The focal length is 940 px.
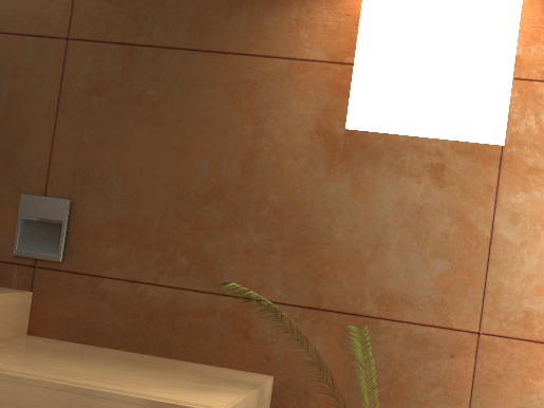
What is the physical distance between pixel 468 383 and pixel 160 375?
3.85 ft

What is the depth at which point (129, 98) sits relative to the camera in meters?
3.85

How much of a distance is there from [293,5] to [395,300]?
1.24 m

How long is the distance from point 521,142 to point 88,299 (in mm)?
1817

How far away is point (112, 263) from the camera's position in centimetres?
381

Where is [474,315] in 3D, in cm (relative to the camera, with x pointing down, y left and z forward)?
(42, -76, 359)

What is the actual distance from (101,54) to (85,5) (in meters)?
0.23

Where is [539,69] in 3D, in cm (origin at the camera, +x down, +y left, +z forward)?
(-51, -100, 362)

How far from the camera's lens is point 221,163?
3.78 metres

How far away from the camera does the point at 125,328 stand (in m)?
3.78

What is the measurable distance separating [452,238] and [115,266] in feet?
4.41

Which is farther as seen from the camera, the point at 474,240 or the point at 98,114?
the point at 98,114

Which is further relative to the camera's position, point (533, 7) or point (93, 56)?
point (93, 56)

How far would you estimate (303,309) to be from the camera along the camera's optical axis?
368cm

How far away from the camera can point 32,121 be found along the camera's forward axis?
3.91m

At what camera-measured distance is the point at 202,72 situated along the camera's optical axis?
12.5 feet

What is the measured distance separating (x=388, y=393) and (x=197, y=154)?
1.20m

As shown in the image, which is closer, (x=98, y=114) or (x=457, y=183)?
(x=457, y=183)

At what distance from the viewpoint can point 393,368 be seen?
3.62 metres

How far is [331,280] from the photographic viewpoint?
368 centimetres

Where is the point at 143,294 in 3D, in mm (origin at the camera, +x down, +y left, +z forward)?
(368, 525, 3784)
